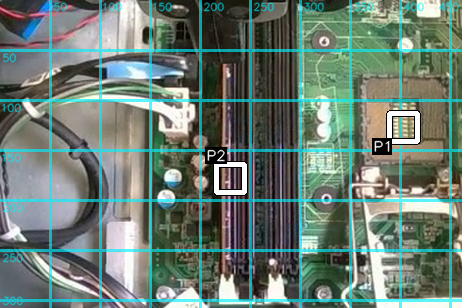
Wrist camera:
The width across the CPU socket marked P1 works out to 3.9 cm.
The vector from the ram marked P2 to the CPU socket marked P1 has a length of 8.6 cm.
